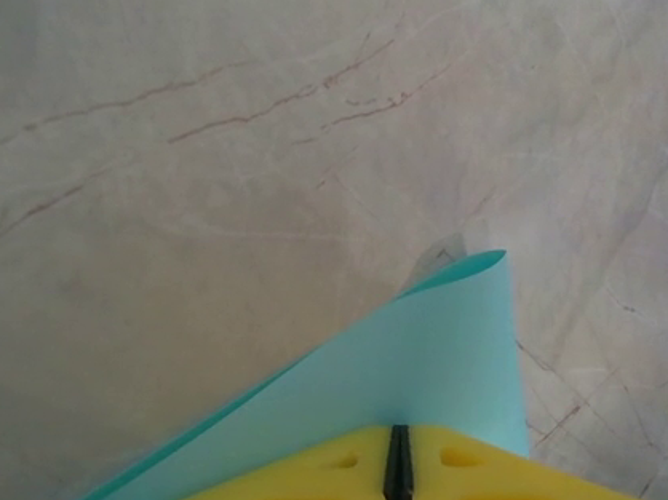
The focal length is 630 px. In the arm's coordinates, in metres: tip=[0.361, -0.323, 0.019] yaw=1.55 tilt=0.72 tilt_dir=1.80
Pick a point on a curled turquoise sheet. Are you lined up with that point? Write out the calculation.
Curled turquoise sheet: pixel (430, 360)
Going straight down, the gripper lands at: (392, 453)
Offset right in the picture ≈ 0.006 m
Offset up in the picture ≈ 0.015 m
Picture right, in the arm's axes = (cos(yaw), sin(yaw)) = (cos(1.55), sin(1.55)) = (0.021, 1.000)
Picture up, in the arm's axes = (-sin(yaw), cos(yaw)) = (-1.000, 0.021)
Move = offset right * picture right + offset up * picture up = 0.006 * (0.021, 1.000) + 0.015 * (-1.000, 0.021) = (-0.015, 0.006) m
Goal = tip + move = (0.361, -0.323) + (-0.015, 0.006) = (0.346, -0.317) m
Distance to move = sqrt((-0.015)^2 + 0.006^2) = 0.016 m
Lined up (within 0.02 m)? 0.016 < 0.02, so yes
